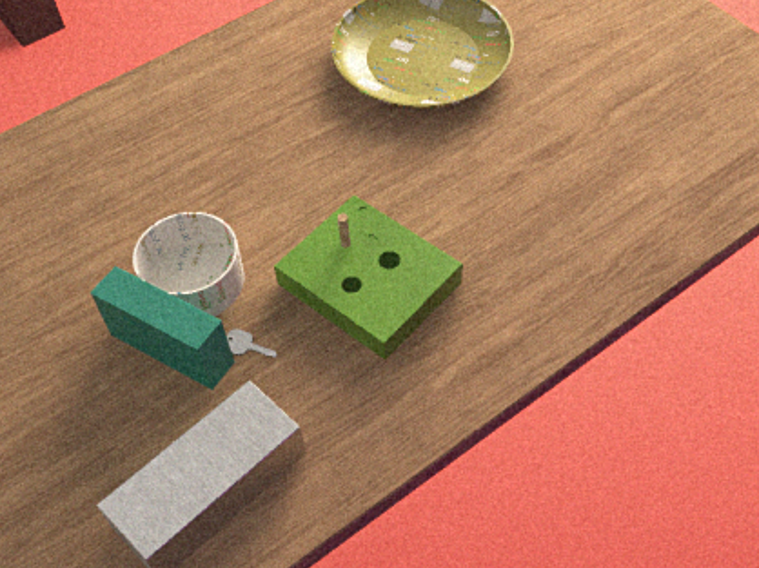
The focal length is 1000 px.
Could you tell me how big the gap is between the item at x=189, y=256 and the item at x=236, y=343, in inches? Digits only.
1.1
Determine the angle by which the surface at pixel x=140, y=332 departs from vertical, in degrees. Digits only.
1
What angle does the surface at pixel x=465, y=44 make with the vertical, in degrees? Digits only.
89
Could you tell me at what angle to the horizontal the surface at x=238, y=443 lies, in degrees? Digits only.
0
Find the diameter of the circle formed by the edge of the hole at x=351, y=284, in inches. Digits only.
0.8
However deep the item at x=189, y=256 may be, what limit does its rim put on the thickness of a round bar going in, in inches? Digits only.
4.0
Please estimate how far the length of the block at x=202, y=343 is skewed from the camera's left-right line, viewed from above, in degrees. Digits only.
32
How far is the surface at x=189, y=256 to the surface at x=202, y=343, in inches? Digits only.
7.1
